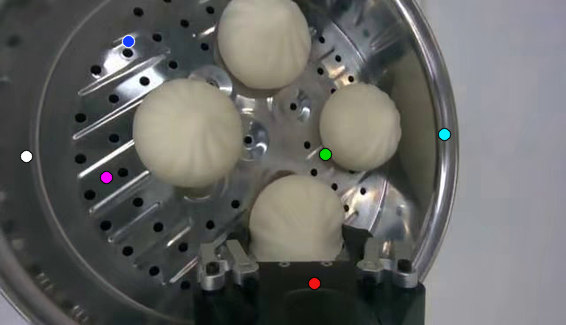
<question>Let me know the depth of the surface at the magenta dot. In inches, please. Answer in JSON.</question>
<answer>{"result_in": 7.9}</answer>
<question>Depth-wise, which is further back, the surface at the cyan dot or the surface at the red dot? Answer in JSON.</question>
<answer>{"result": "surface at the cyan dot"}</answer>
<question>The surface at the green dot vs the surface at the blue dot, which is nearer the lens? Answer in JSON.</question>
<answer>{"result": "surface at the blue dot"}</answer>
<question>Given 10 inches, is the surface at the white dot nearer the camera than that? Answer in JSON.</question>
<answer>{"result": true}</answer>
